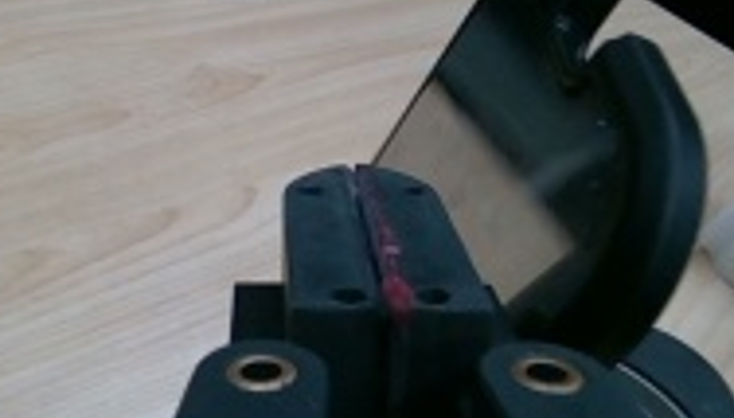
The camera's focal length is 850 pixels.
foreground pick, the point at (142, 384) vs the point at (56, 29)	the point at (142, 384)
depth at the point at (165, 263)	27 centimeters
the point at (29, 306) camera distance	24 centimeters
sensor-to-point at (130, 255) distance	27 centimeters
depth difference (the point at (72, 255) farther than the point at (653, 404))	9 centimeters
